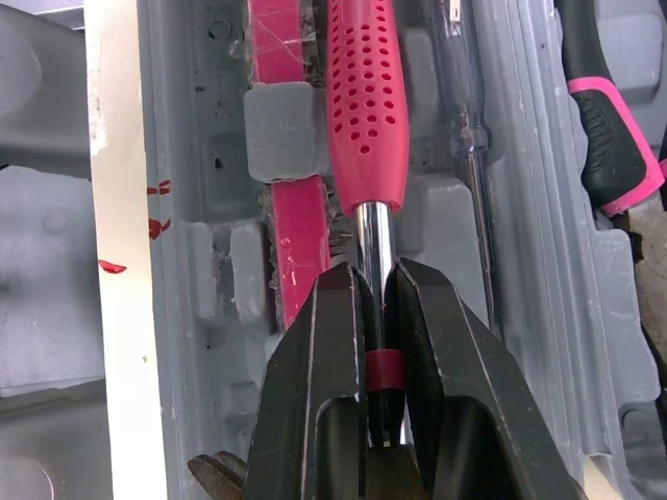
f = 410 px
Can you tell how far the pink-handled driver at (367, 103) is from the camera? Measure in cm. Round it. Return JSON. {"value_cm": 10}
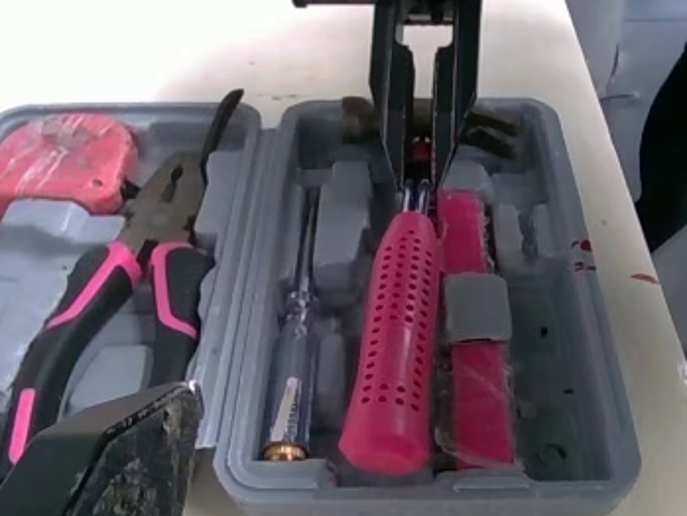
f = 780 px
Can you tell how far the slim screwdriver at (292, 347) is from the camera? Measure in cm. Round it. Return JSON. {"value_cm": 25}
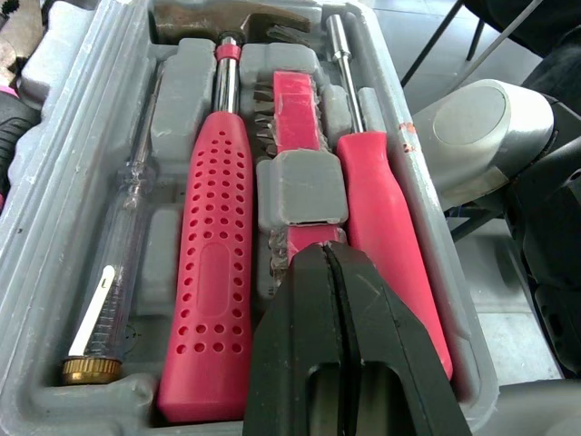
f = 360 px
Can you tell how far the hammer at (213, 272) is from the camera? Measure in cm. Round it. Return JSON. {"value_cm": 10}
